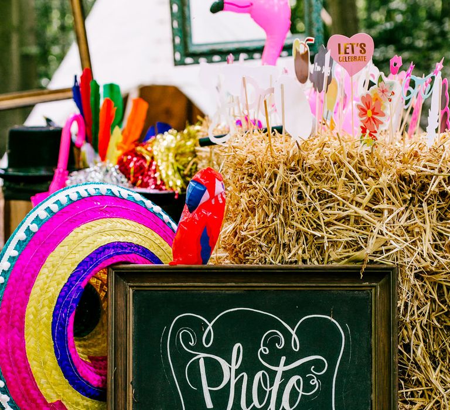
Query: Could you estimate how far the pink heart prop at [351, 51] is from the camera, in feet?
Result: 5.8 feet
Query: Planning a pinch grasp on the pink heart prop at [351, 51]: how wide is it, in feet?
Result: 0.3 feet
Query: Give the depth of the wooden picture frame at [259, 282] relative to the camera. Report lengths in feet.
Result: 5.4 feet
